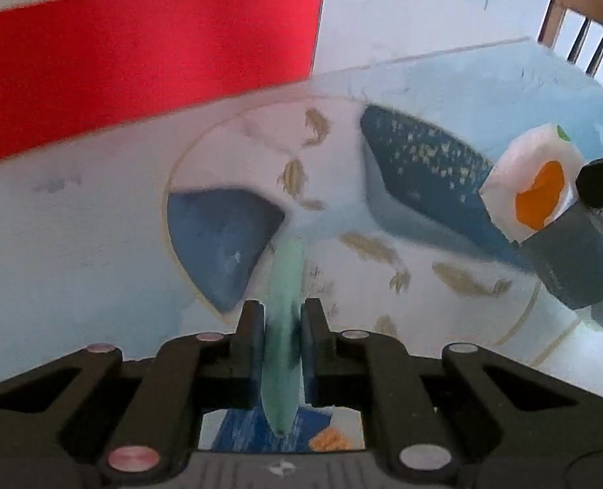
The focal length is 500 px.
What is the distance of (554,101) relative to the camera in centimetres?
46.0

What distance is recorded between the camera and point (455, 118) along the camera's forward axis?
1.307 feet

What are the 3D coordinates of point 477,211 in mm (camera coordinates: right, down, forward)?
(119, -20, 321)

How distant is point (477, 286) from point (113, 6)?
0.276 m

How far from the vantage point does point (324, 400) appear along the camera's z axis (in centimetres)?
10.0

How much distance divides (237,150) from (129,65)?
9.4 cm

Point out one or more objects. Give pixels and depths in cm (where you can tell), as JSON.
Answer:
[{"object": "open red box", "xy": [133, 63], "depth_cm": 30.1}, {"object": "thin mint-green stick", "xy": [285, 301]}]

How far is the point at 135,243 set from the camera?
0.869 feet

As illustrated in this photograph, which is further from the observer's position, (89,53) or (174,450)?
(89,53)

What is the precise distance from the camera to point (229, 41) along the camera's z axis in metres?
0.334

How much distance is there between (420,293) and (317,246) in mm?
64

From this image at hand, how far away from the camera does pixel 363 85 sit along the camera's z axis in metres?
0.413

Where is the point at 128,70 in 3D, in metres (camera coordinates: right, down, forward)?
(-0.116, -0.115, 0.304)

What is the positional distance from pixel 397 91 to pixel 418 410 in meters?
0.382

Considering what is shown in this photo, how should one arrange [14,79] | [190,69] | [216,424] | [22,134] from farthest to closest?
[190,69], [22,134], [14,79], [216,424]

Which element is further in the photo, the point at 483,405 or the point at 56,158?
the point at 56,158

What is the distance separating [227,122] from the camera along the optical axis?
1.152 ft

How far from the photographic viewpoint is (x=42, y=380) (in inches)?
3.15
